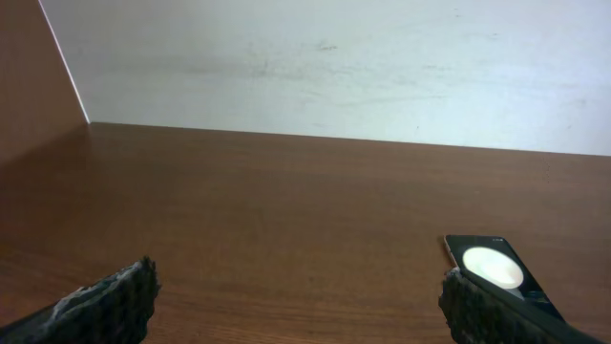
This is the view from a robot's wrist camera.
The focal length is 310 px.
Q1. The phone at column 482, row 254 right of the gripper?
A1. yes

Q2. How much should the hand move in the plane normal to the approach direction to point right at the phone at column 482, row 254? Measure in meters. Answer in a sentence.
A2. Aligning the claw with the phone at column 482, row 254 in the tool frame takes 0.194 m right and 0.157 m down.

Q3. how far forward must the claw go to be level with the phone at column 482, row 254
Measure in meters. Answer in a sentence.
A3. Ignoring sideways offset, the phone at column 482, row 254 is ahead of the fingertips along the gripper's axis by 0.193 m.

